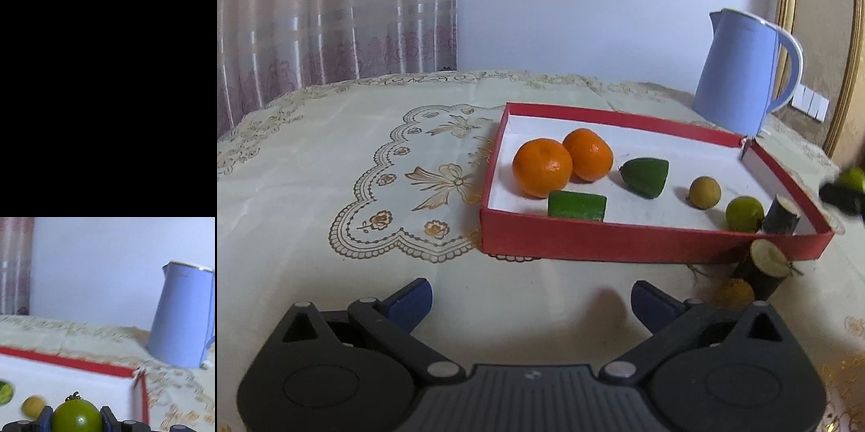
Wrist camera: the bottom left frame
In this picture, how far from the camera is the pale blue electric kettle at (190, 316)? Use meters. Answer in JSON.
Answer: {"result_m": 0.474}
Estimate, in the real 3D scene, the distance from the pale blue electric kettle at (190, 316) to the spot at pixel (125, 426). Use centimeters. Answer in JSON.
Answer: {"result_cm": 42.2}
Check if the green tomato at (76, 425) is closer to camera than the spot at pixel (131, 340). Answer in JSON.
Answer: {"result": true}
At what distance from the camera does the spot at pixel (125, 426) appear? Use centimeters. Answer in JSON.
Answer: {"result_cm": 9.4}
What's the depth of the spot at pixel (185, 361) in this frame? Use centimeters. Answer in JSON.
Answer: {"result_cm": 48.9}
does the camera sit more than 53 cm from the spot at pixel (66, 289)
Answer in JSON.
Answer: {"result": true}
